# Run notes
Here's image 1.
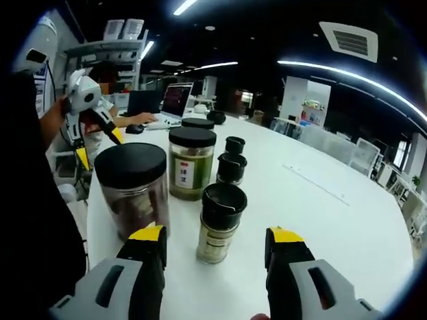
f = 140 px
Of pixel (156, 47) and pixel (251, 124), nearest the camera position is pixel (251, 124).
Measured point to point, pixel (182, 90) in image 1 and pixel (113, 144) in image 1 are 57.0 cm apart.
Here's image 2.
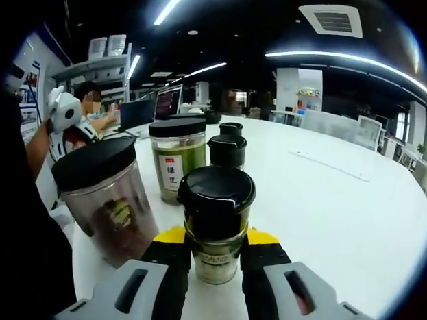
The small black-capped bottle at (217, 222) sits 6.8 cm from the camera.
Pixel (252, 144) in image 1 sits 64.6 cm from the camera.
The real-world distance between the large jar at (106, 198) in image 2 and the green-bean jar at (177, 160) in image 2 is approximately 11.1 cm.
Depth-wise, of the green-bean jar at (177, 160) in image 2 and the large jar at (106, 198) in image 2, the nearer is the large jar.
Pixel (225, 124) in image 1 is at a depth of 103.3 cm.
